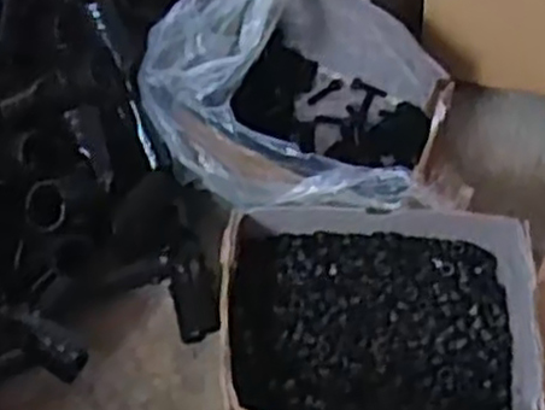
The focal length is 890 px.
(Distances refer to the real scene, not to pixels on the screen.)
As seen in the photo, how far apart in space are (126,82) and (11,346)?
0.20 metres

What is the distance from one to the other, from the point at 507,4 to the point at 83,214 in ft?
1.21

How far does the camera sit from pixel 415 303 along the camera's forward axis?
65.4 centimetres

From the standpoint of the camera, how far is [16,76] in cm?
66.0

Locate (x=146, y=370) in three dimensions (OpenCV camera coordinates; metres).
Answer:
(-0.094, 0.123, 0.669)

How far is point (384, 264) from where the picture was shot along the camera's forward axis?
65.4 centimetres

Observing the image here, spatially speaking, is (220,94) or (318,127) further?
(318,127)

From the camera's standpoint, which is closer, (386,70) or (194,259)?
(194,259)

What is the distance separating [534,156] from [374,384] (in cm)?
26.0

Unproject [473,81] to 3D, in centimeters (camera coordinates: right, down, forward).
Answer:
(16.9, -10.4, 74.6)

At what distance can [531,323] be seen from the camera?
0.60 metres

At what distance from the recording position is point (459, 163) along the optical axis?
29.57 inches

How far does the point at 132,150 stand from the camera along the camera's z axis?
65.7 centimetres

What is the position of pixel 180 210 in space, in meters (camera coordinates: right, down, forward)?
(-0.070, 0.004, 0.680)

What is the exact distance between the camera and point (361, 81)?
764 millimetres

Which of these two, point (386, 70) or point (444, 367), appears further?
point (386, 70)

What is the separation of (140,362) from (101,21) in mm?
255

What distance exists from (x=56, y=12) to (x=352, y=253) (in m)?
0.28

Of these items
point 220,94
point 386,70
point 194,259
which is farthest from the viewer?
point 386,70

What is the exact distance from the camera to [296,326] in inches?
25.15

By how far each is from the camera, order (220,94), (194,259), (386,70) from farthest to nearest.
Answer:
1. (386,70)
2. (194,259)
3. (220,94)

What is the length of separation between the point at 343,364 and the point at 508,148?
255mm

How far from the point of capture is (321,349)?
63.8 cm
